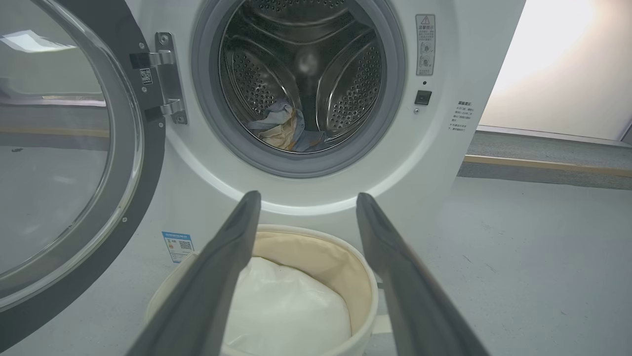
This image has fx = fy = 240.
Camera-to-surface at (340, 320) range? 0.451 meters
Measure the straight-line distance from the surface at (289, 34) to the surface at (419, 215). 0.555 meters
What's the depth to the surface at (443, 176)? 0.432 meters
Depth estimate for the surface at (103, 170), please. 0.301 meters
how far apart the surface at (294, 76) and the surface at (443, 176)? 0.489 meters
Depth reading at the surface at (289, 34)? 0.643 meters
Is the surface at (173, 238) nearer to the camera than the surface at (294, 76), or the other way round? the surface at (173, 238)
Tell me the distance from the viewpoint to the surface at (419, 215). 0.483 meters
